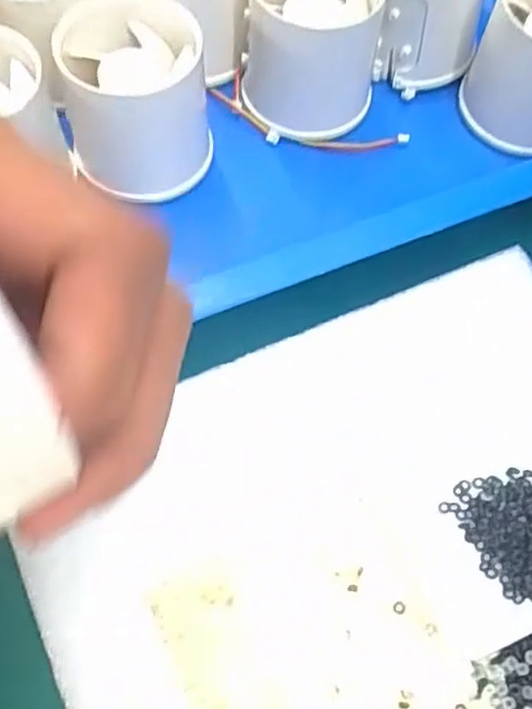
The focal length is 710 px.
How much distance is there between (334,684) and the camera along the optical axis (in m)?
0.195

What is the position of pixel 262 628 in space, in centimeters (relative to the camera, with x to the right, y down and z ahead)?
(-0.1, 7.8, 19.9)

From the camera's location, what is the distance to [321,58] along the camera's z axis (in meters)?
0.280

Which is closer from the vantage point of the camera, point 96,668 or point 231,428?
point 96,668

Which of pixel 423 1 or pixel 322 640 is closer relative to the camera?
pixel 322 640

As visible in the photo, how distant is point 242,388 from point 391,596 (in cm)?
7.6

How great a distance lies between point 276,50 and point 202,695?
223 mm

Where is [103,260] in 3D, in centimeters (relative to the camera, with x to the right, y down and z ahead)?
(-2.6, -1.5, 11.7)

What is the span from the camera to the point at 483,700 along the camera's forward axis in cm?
19.1

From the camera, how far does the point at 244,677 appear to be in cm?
19.3

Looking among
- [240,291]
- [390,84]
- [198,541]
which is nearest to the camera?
[198,541]

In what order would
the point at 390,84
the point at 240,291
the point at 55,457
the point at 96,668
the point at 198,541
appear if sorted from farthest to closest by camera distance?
the point at 390,84, the point at 240,291, the point at 198,541, the point at 96,668, the point at 55,457

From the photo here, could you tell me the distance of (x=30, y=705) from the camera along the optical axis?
203 mm

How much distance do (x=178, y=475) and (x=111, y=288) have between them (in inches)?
4.00

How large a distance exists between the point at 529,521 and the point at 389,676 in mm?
59

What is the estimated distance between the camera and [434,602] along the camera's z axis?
0.645 feet

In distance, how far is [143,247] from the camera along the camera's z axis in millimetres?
119

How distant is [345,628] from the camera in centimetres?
20.0

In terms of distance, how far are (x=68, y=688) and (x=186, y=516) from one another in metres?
0.054

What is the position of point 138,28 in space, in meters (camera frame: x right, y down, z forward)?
(-0.047, -0.119, 0.268)

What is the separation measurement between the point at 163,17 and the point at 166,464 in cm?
16.1

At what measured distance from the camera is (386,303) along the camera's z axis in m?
0.233

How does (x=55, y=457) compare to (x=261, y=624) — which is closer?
(x=55, y=457)
